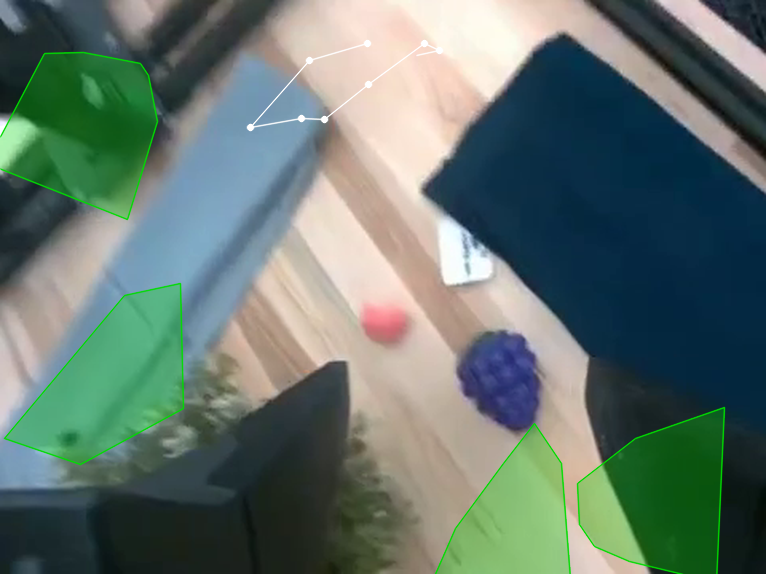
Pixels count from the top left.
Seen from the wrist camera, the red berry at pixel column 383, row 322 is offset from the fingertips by thirty-six millimetres left.
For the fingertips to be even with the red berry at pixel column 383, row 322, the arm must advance two hundred thirty-two millimetres.
